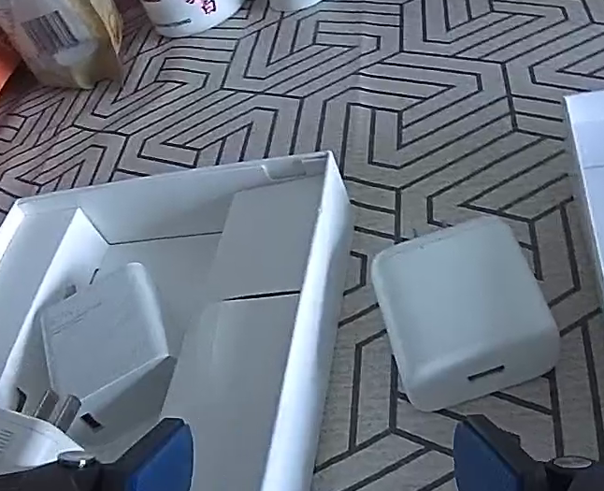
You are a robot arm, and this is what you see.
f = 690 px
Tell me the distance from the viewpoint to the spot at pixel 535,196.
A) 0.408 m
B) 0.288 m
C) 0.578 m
B) 0.288 m

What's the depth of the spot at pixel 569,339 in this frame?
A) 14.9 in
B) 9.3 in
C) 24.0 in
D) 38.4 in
B) 9.3 in

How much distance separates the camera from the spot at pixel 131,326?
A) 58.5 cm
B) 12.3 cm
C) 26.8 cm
C) 26.8 cm

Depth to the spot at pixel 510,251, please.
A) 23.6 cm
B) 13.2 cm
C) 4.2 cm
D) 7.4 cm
A) 23.6 cm

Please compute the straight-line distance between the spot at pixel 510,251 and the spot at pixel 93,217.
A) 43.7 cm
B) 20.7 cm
B) 20.7 cm

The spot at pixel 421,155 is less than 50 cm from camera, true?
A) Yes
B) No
A) Yes

